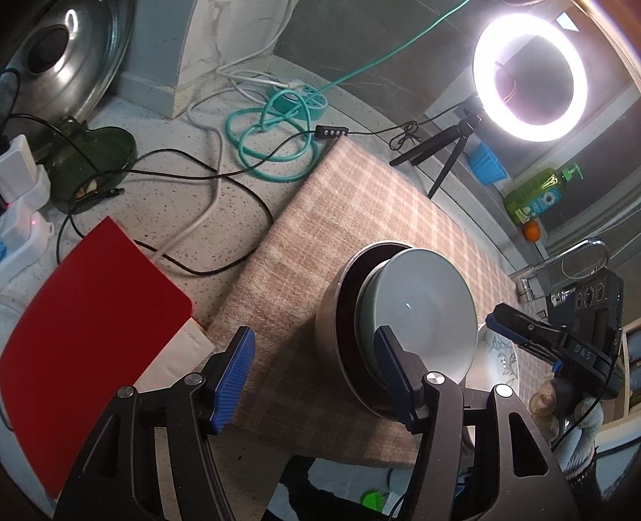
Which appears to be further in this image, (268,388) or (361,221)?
(361,221)

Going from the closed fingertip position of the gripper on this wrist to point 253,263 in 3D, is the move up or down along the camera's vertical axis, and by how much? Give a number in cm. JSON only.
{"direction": "up", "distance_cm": 3.8}

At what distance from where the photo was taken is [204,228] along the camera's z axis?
23.4 centimetres

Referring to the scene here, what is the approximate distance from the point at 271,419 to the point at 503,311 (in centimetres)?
21.4

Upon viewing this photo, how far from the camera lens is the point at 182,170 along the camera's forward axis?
247mm

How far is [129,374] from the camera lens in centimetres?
9.7

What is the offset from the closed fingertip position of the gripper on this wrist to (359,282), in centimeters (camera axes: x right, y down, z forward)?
(3.0, -2.3, 4.0)

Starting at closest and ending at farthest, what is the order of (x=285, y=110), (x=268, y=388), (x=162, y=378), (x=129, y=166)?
(x=162, y=378)
(x=268, y=388)
(x=129, y=166)
(x=285, y=110)

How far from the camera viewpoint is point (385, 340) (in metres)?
0.103

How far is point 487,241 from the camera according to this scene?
569 millimetres

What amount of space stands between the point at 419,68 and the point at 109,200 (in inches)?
22.19

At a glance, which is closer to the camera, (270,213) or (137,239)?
(137,239)

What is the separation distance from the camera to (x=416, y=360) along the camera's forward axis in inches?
3.46

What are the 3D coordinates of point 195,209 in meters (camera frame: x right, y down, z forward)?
(-0.130, -0.061, 0.238)

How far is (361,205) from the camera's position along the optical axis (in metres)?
0.308

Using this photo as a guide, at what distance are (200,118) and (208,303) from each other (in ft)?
0.918

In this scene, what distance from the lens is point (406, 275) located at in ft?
0.545

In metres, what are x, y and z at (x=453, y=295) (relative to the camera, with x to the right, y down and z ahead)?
(0.112, 0.024, 0.177)

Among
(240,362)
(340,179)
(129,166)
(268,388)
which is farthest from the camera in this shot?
(340,179)

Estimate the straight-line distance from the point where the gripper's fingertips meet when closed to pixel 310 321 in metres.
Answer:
0.088

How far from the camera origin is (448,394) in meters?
0.064

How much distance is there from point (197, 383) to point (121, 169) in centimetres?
27.1

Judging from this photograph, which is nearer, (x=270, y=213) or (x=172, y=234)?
(x=172, y=234)

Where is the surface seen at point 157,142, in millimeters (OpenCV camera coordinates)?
(-209, -164, 245)

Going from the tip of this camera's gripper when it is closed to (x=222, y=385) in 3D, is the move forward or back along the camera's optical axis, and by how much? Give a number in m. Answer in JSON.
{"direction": "back", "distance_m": 0.056}

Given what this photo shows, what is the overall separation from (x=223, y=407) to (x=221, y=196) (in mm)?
240

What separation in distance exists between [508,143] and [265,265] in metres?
0.730
